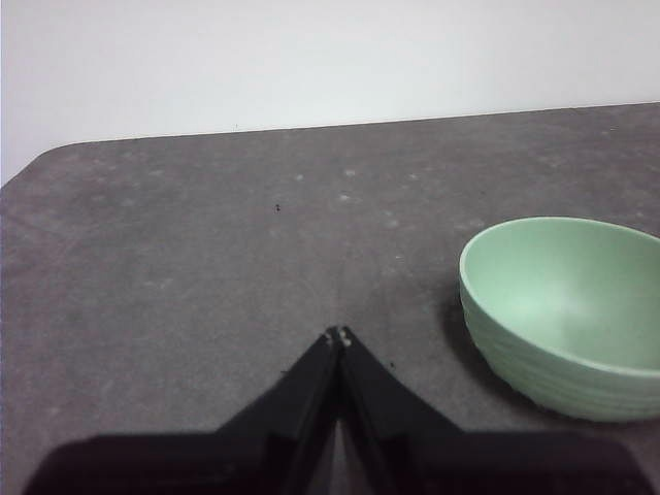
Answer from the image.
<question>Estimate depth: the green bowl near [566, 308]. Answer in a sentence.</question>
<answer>The depth is 13.4 inches.</answer>
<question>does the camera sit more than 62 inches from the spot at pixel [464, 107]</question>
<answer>no</answer>
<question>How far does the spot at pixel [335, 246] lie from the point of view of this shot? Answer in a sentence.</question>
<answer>Its depth is about 18.0 inches.</answer>
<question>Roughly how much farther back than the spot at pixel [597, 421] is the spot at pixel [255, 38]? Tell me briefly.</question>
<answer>About 18.0 inches further away.</answer>
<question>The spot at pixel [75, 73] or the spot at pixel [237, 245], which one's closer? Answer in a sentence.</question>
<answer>That's the spot at pixel [237, 245].</answer>
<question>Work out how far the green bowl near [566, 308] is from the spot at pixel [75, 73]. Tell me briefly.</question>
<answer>Around 28.6 inches, point to point.</answer>
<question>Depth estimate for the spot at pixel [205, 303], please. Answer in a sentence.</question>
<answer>That's 15.2 inches.</answer>
